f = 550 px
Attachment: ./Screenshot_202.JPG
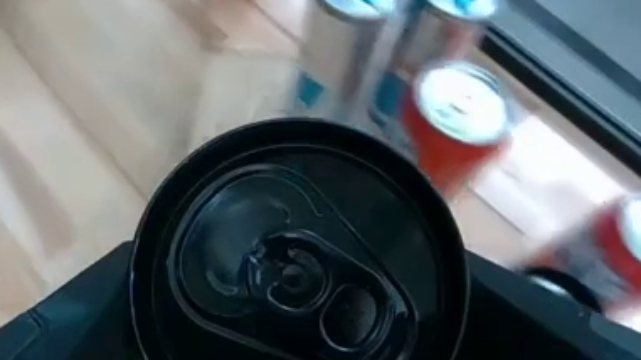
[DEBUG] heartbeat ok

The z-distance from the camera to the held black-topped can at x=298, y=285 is 8.9 cm.
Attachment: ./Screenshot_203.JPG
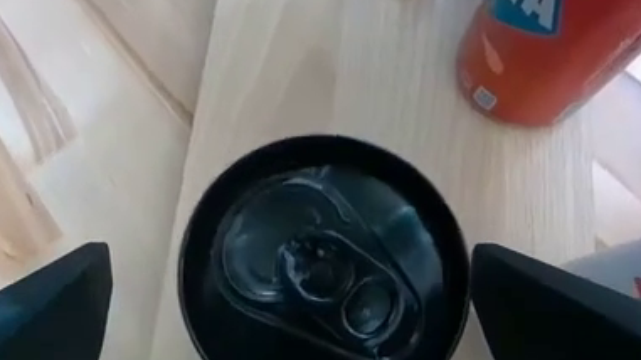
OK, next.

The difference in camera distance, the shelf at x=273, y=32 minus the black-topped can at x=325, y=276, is 19.1 cm.
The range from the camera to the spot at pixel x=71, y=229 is 30.5 cm.
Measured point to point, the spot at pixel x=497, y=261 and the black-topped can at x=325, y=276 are 3.1 cm apart.
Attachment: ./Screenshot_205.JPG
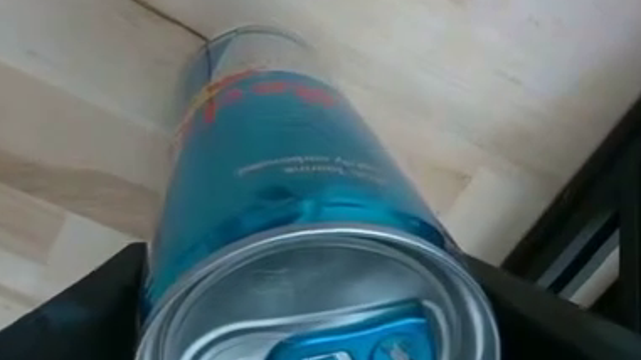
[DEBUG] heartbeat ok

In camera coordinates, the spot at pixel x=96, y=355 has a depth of 6.9 cm.
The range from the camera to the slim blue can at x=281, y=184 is 7.6 cm.
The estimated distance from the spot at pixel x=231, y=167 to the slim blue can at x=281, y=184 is 1.2 cm.
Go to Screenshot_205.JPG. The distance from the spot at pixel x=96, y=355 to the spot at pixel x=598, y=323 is 6.6 cm.
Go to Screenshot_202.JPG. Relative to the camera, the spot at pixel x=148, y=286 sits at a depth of 8.8 cm.
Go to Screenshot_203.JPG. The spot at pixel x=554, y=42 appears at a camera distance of 21.1 cm.
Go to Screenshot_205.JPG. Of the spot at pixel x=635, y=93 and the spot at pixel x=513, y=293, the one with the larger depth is the spot at pixel x=635, y=93.
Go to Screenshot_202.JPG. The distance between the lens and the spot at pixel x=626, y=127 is 52.8 cm.
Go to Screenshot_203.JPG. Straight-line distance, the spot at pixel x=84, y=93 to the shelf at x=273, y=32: 13.1 cm.
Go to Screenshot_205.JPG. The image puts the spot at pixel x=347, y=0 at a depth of 18.8 cm.
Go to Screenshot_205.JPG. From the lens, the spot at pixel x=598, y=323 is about 7.6 cm away.
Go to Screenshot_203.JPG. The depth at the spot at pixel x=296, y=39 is 29.5 cm.
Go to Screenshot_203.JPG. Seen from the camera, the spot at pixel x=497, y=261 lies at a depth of 10.3 cm.
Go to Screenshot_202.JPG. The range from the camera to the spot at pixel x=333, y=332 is 8.7 cm.
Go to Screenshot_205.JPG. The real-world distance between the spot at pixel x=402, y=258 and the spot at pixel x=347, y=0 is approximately 13.3 cm.
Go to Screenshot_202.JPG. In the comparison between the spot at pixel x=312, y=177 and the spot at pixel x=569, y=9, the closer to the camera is the spot at pixel x=312, y=177.
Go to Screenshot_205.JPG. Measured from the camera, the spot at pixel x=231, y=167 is 8.4 cm away.
